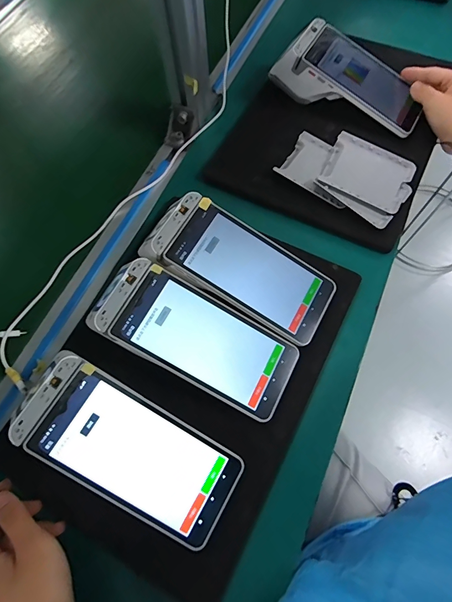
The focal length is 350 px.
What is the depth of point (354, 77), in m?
0.432
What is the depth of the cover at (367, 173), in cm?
42.0
